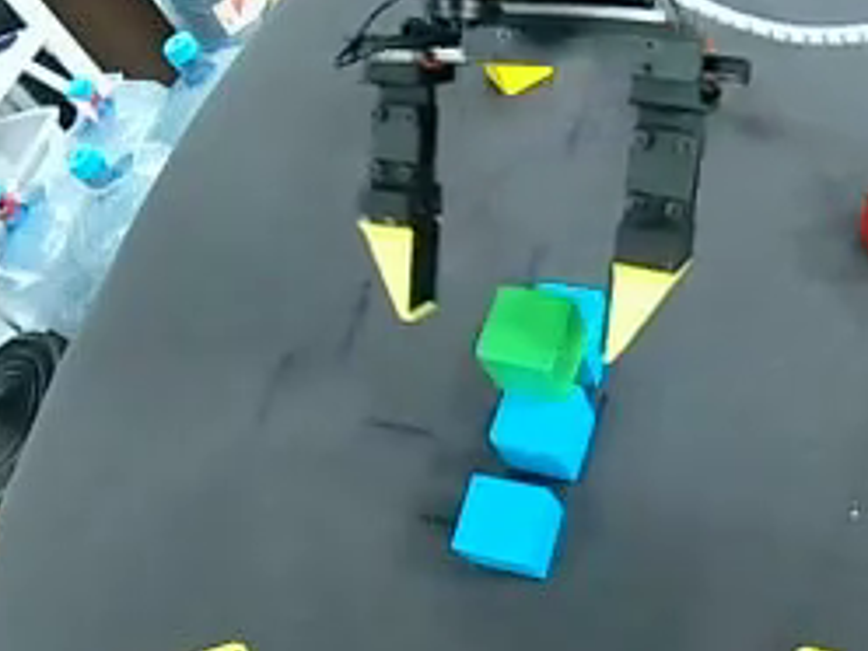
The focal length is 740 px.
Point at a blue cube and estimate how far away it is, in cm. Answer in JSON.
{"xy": [509, 523], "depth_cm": 26.6}
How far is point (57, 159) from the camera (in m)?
1.205
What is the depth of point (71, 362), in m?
0.412
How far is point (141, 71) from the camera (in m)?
1.613
